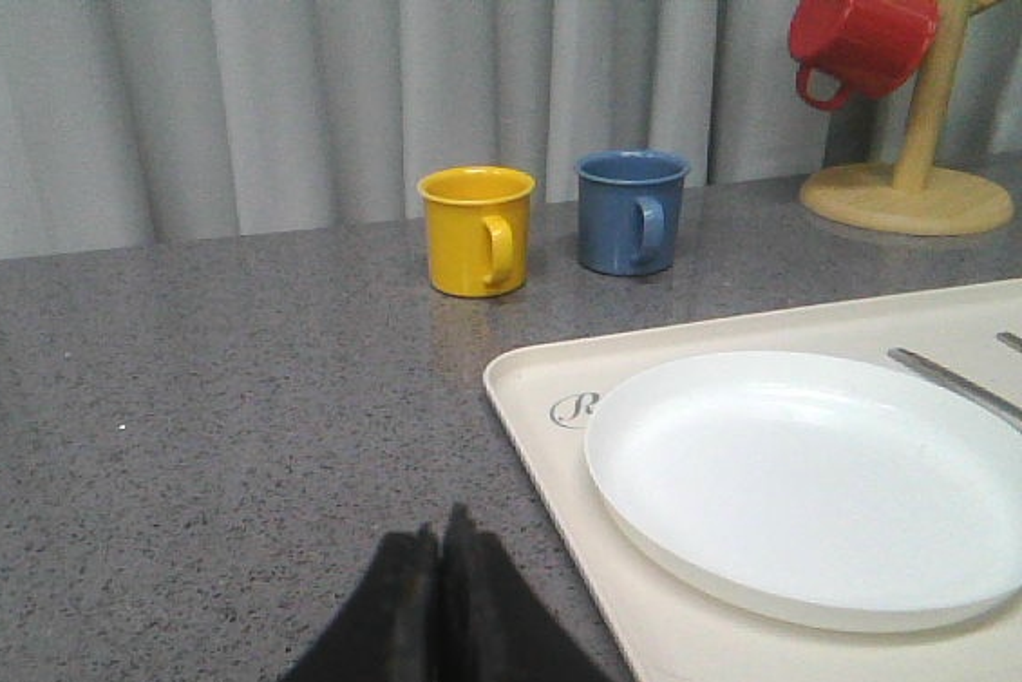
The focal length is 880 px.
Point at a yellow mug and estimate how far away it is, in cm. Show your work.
Position in the image: (476, 207)
Edges: (427, 232), (527, 232)
Size in the image = 527 - 427 = 100 px
Real size ≈ 6.6 cm
Depth = focal length * real size / size in the image = 880 * 6.6 / 100 = 58.1 cm
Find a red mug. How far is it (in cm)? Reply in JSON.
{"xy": [867, 44], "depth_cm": 61.8}
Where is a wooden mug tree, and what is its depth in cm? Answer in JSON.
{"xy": [910, 198], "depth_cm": 69.9}
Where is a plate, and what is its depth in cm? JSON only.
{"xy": [814, 489], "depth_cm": 38.5}
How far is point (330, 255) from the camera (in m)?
0.672
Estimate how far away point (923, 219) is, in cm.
65.9
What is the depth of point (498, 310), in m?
0.572
